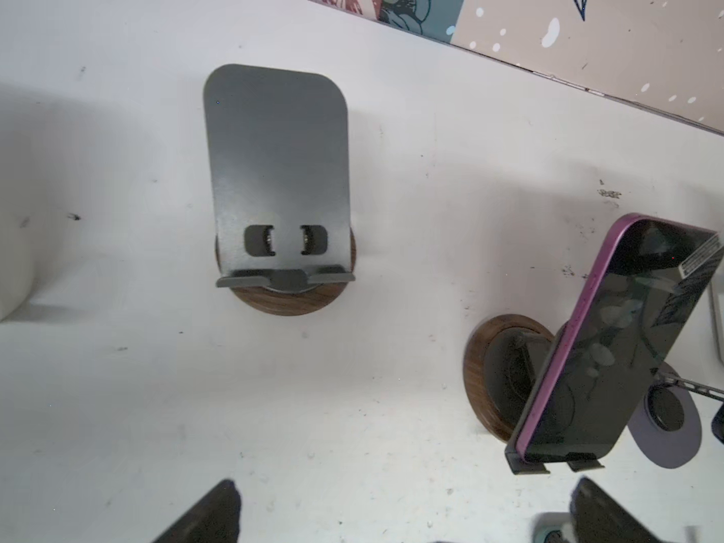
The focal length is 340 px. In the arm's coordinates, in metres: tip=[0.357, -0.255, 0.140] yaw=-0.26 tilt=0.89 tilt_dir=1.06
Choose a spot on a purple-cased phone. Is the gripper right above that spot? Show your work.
Purple-cased phone: pixel (566, 338)
Where the gripper would land: (336, 470)
Offset right in the image ≈ 0.103 m
Offset up in the image ≈ 0.060 m
Image right, in the arm's axes = (cos(yaw), sin(yaw)) = (cos(-0.26), sin(-0.26)) = (0.966, -0.257)
Image up, in the arm's axes = (-sin(yaw), cos(yaw)) = (0.257, 0.966)
Move = offset right × image right + offset up × image up = 0.103 × (0.966, -0.257) + 0.060 × (0.257, 0.966) = (0.115, 0.031) m
Goal = tip + move = (0.357, -0.255) + (0.115, 0.031) = (0.472, -0.224) m
Length of the move = √(0.115² + 0.031²) = 0.119 m
Lined up (within 0.02 m)? 0.119 ≥ 0.02, so no
